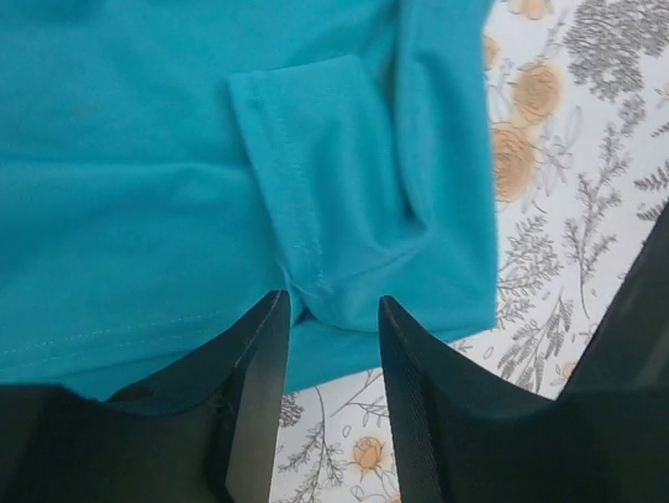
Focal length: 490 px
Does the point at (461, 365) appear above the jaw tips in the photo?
no
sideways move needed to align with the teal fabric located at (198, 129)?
left: 5.8 cm
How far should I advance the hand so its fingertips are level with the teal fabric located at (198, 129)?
9.0 cm
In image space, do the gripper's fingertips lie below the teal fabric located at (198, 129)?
yes
